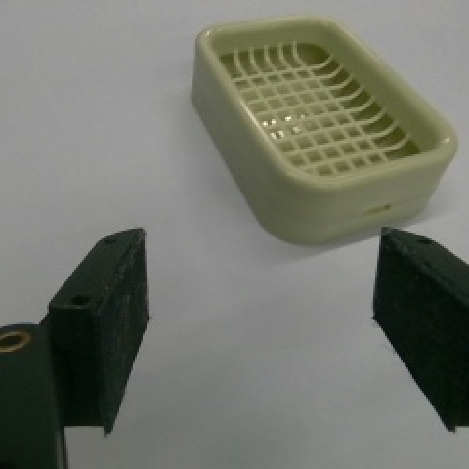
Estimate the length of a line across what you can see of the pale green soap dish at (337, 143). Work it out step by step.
Real span ≈ 9.1 cm
Opposite edges: (229, 168), (394, 74)
Span in pixels = √((394 - 229)² + (168 - 74)²) = 190 px
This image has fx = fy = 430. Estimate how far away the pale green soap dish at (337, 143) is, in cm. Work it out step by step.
Depth = focal length · real span / span in pixels = 430 · 9.1 / 190 = 20.6 cm
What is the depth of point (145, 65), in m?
0.25
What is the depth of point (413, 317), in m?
0.09
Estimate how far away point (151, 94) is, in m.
0.23
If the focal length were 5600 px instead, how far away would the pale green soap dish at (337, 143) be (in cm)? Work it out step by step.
Depth = focal length · real span / span in pixels = 5600 · 9.1 / 190 = 268.2 cm
